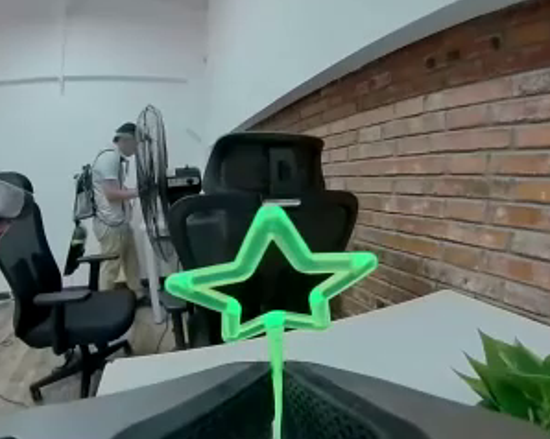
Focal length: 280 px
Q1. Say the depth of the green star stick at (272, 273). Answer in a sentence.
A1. The depth of the green star stick at (272, 273) is 79.6cm.

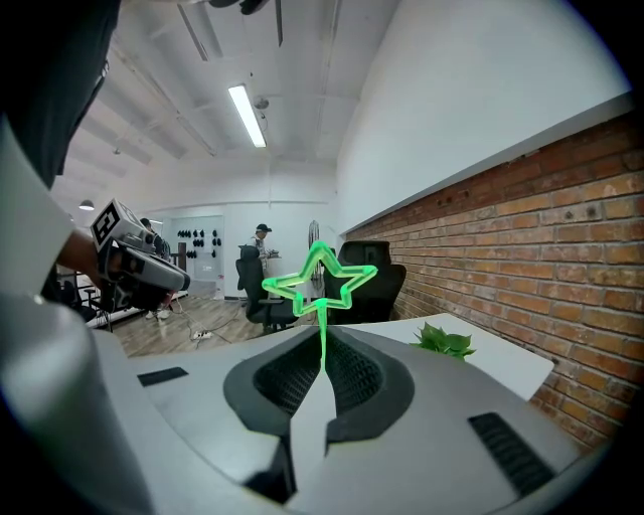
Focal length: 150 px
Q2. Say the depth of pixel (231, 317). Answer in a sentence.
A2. The depth of pixel (231, 317) is 229.4cm.

